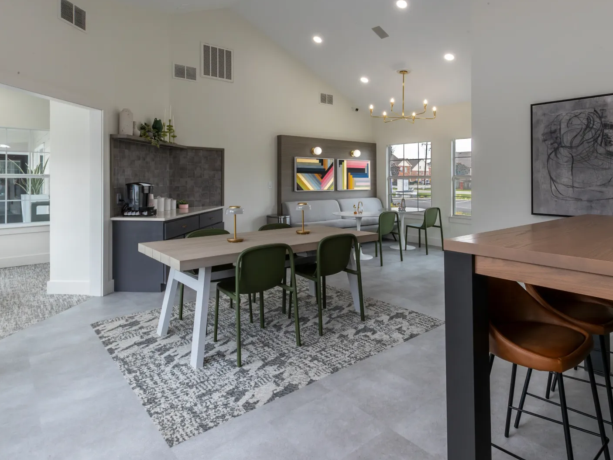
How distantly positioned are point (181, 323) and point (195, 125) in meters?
3.62

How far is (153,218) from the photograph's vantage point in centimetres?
454

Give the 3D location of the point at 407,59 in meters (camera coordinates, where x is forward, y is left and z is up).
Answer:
(6.19, -1.52, 2.56)

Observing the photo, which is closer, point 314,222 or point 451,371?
point 451,371

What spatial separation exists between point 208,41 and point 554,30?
15.4ft

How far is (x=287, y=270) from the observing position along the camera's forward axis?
5586mm

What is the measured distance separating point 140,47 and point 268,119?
254 centimetres

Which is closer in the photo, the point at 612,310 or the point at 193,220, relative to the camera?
the point at 612,310

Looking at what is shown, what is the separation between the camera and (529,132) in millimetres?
3746

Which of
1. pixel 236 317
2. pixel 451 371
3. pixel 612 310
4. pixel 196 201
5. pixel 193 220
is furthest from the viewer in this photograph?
pixel 196 201

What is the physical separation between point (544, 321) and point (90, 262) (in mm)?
4331

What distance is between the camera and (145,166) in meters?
5.35

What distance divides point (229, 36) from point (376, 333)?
5.34 m

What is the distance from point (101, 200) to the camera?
176 inches

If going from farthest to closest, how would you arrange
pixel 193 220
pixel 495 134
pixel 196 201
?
pixel 196 201 > pixel 193 220 > pixel 495 134

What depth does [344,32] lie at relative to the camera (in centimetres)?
614

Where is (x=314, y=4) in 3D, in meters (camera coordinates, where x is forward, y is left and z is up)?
(5.71, -0.12, 3.08)

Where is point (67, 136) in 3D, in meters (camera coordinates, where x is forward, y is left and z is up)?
(4.55, 2.51, 0.99)

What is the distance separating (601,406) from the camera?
6.97ft

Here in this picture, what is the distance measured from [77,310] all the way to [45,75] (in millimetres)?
2107

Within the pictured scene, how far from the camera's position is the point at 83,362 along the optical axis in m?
2.86

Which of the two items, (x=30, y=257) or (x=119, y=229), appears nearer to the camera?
(x=119, y=229)

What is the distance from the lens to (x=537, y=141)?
367cm
